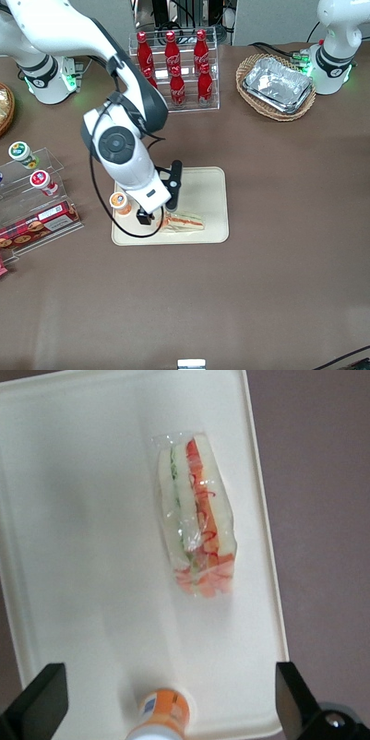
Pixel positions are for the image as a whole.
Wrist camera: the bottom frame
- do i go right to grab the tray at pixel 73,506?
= no
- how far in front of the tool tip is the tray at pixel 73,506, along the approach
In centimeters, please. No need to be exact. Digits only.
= 20
